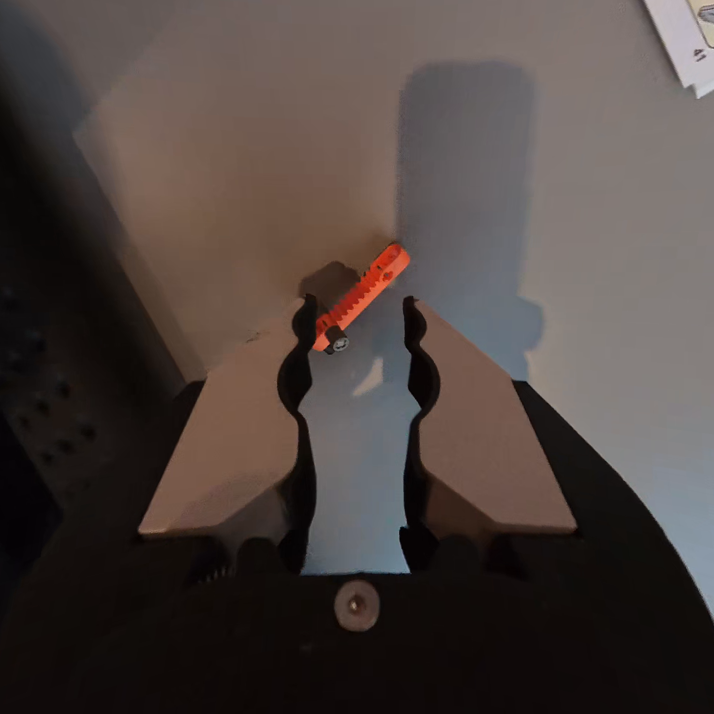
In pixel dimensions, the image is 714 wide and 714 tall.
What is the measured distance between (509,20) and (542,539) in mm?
167

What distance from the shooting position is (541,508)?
67 millimetres

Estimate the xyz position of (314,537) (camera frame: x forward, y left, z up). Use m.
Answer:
(0.203, 0.021, -0.090)

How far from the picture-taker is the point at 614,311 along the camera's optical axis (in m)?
0.147

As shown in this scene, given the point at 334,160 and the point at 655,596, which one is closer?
the point at 655,596

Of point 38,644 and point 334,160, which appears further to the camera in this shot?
point 334,160

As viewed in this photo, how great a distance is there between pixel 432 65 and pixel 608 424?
0.157 meters

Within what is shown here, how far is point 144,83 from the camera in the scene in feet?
0.549

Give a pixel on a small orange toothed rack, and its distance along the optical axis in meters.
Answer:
(362, 296), 0.156 meters

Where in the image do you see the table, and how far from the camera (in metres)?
[552,222], 0.144 metres

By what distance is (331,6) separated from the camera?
144mm

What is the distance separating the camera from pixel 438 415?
0.278ft

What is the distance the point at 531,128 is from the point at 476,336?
0.081 meters

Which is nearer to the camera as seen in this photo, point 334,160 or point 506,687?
point 506,687

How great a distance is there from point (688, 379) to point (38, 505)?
0.320 metres

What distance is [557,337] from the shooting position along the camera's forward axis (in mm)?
154

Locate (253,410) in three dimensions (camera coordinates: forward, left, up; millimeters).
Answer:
(87, 23, -11)

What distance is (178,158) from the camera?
17.2 cm

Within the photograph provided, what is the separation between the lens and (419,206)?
15.4 cm
